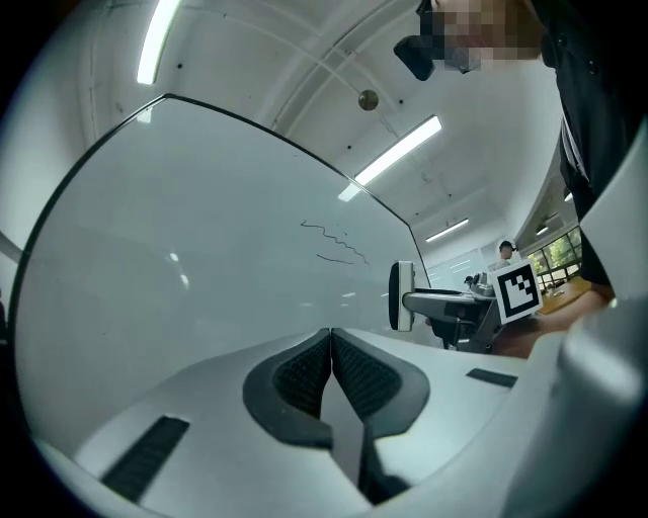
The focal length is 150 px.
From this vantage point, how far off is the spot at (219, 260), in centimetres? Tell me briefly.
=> The spot at (219, 260) is at a depth of 17.3 cm.
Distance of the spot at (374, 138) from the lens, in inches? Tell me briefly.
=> The camera is separated from the spot at (374, 138) by 77.9 in.
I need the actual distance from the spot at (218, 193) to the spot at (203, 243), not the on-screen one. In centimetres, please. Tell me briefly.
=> The spot at (218, 193) and the spot at (203, 243) are 9.0 cm apart.
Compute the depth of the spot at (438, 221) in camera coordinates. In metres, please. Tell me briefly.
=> The camera sees the spot at (438, 221) at a depth of 3.661 m.
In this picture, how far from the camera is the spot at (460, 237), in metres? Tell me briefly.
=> Relative to the camera, the spot at (460, 237) sits at a depth of 3.692 m.
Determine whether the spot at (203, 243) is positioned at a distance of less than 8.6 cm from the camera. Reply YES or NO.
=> NO
